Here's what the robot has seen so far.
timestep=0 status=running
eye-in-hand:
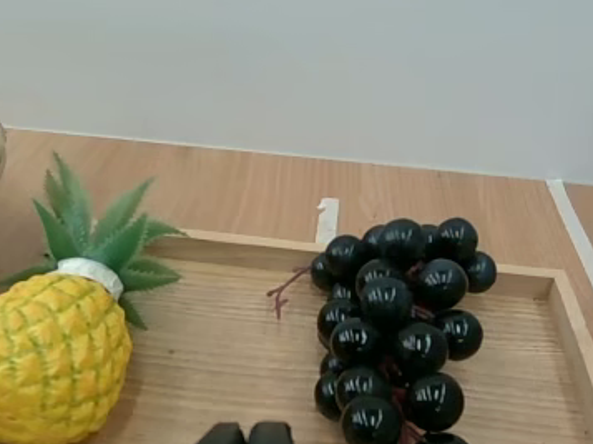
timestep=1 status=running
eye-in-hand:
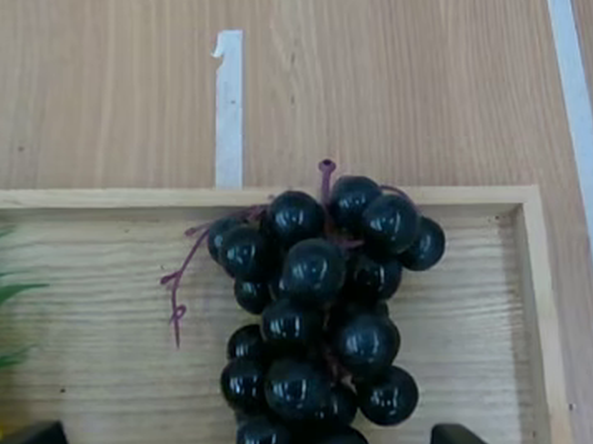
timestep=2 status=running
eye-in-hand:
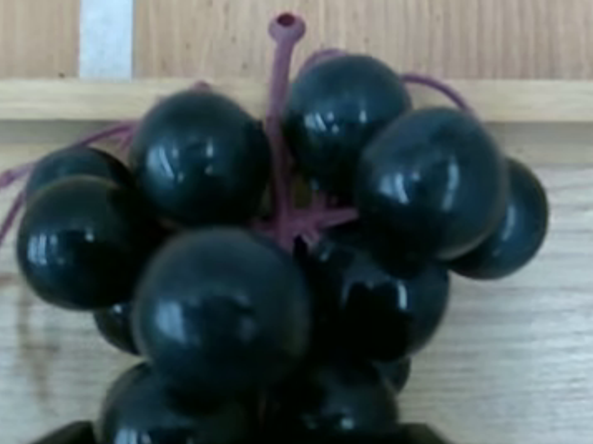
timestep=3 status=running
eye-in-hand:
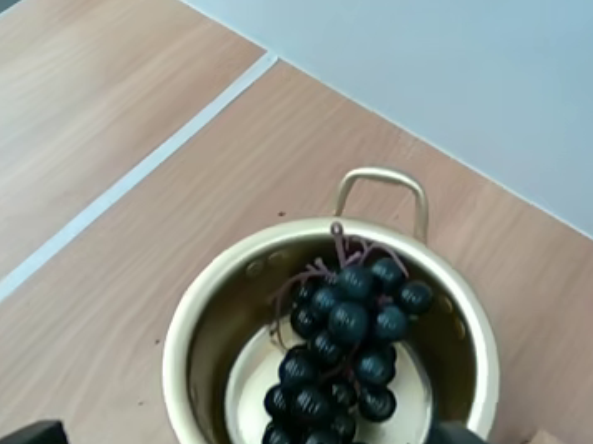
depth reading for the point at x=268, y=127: 19.6 inches
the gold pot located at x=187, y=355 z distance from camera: 12.7 inches
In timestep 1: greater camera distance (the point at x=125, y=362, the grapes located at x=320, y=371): The point at x=125, y=362
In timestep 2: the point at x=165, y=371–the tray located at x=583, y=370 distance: 3.5 inches
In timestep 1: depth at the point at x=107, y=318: 10.3 inches
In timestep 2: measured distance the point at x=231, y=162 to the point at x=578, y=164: 3.1 inches
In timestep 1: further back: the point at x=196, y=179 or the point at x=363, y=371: The point at x=196, y=179
